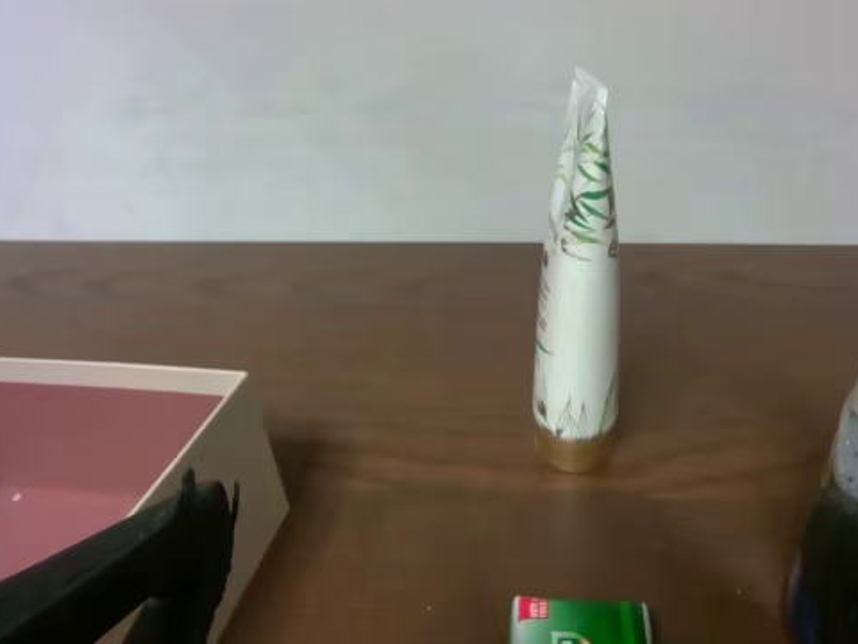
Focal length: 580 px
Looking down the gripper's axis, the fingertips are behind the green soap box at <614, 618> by 8.8 centimetres.
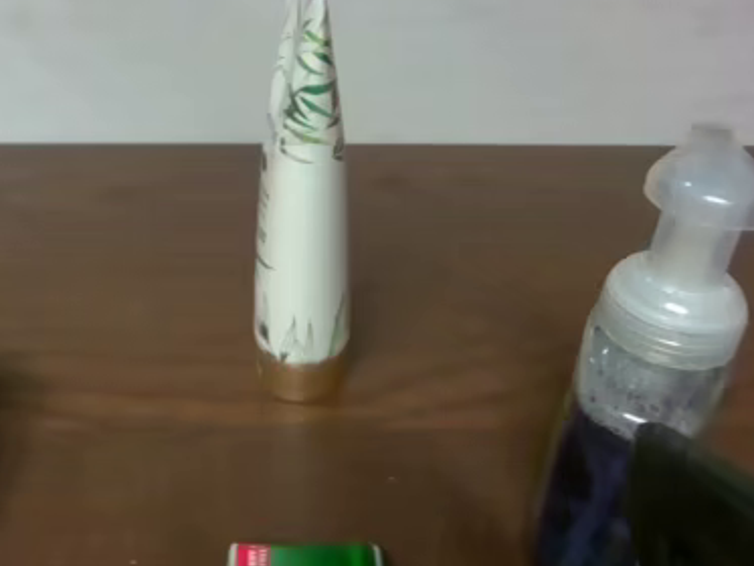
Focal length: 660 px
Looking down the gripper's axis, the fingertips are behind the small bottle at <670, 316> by 9.8 centimetres.
